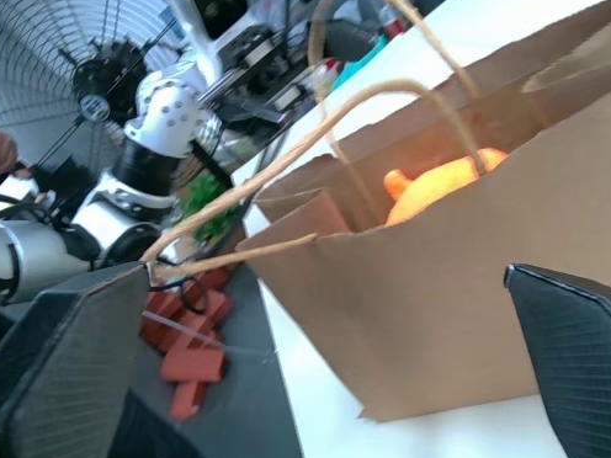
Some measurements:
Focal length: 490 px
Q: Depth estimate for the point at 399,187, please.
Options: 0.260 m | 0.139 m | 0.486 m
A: 0.260 m
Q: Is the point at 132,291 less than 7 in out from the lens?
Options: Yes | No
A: Yes
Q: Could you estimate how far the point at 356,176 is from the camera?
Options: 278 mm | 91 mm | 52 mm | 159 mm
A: 278 mm
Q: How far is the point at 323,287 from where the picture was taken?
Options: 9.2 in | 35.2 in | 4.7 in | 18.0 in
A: 9.2 in
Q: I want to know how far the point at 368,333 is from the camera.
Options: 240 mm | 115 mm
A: 240 mm
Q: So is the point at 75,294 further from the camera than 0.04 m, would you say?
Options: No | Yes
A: Yes
